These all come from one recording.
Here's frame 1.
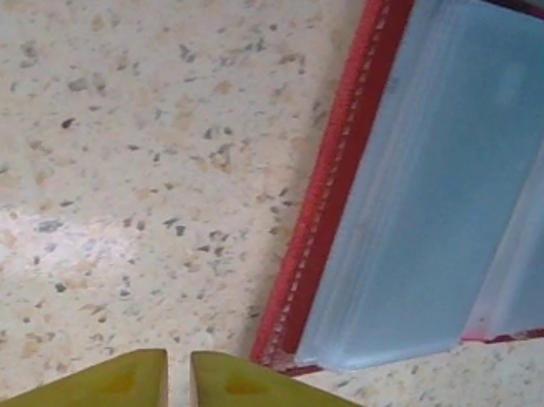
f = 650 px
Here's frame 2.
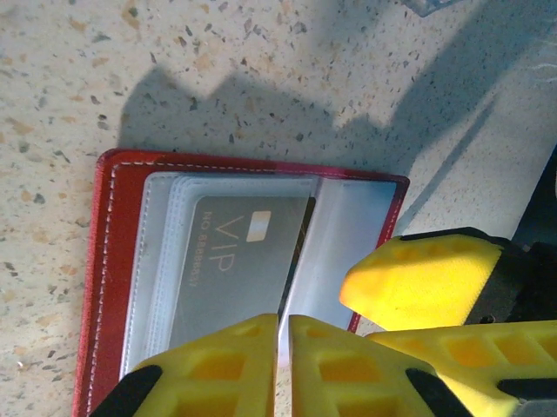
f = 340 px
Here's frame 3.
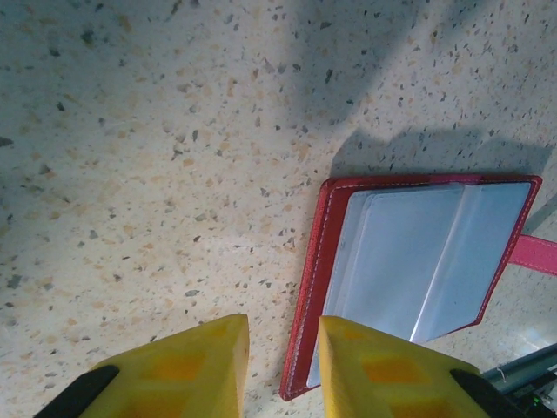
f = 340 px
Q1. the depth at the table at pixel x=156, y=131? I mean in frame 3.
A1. around 8.7 centimeters

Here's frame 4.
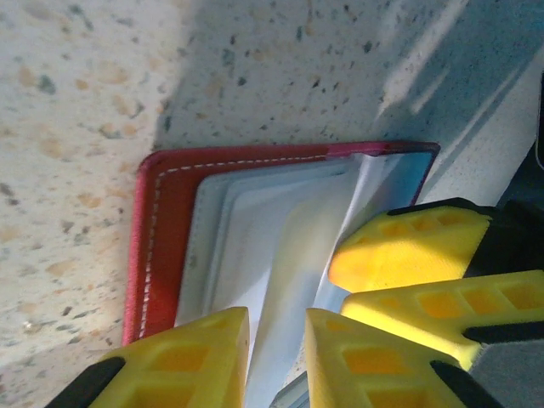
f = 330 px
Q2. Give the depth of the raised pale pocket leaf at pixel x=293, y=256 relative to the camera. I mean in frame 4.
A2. around 11.7 centimeters

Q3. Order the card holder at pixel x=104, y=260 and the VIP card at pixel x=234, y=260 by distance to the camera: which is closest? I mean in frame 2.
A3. the card holder

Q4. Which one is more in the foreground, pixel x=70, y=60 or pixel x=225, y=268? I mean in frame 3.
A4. pixel x=70, y=60

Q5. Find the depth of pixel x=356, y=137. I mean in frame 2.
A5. around 15.2 centimeters

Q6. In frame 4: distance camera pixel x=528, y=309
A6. around 9.1 centimeters

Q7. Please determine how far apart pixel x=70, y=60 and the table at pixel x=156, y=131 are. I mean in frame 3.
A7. around 2.3 centimeters

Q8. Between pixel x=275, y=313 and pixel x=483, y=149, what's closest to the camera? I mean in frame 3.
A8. pixel x=275, y=313

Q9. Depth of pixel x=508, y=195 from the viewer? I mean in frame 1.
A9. around 18.7 centimeters

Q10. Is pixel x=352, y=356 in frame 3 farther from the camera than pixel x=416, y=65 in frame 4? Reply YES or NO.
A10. NO

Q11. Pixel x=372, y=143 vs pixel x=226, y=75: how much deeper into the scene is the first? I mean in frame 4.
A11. around 5.5 centimeters

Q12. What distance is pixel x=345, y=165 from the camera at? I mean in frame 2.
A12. around 15.4 centimeters

